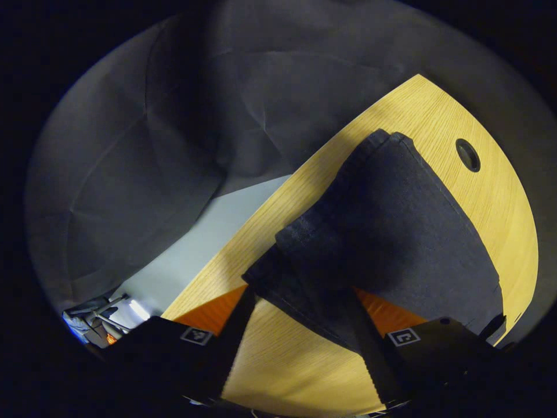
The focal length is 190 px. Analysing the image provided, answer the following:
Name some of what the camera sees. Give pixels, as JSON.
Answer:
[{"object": "wooden table", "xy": [289, 371]}]

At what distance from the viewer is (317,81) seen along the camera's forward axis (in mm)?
231

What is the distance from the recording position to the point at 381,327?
66mm

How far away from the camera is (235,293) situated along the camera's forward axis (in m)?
0.126

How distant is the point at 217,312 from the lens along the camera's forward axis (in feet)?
0.308

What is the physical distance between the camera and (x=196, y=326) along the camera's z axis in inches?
2.82
